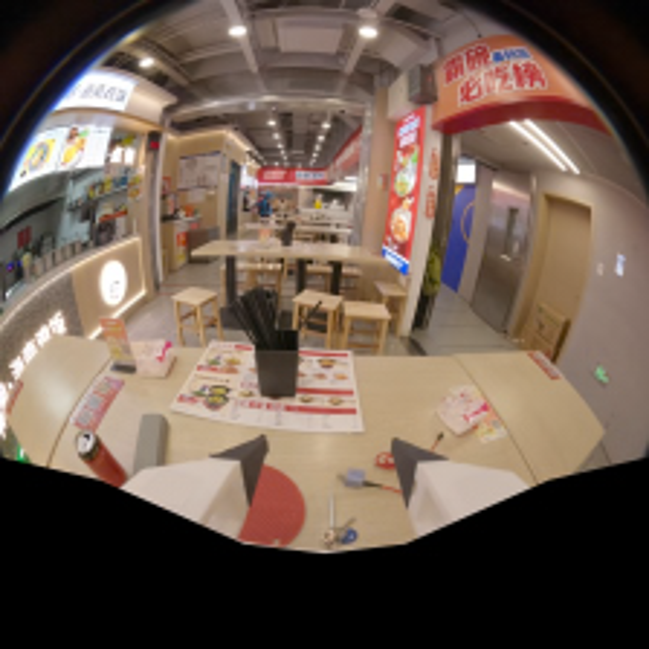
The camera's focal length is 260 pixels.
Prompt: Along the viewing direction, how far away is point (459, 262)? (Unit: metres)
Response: Point (459, 262) sits about 3.883 metres away.

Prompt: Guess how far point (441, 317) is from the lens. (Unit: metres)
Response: About 3.061 metres from the camera.

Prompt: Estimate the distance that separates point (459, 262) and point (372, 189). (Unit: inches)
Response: I'd say 91.5 inches.

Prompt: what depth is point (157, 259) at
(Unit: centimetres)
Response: About 289.5 centimetres from the camera.

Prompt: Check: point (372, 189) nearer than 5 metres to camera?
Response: Yes

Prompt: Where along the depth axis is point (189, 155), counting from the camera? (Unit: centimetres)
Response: I'd estimate 364.3 centimetres.

